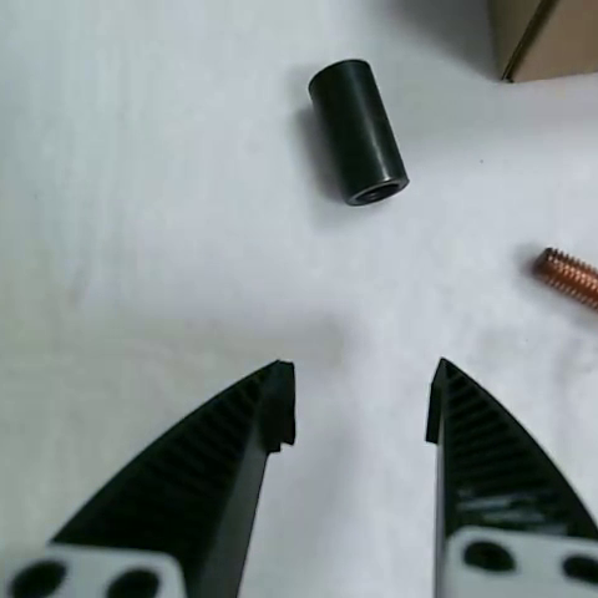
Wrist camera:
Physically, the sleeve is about 1.5 inches in length.
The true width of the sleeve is 0.7 inches.
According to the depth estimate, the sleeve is 6.0 inches from the camera.
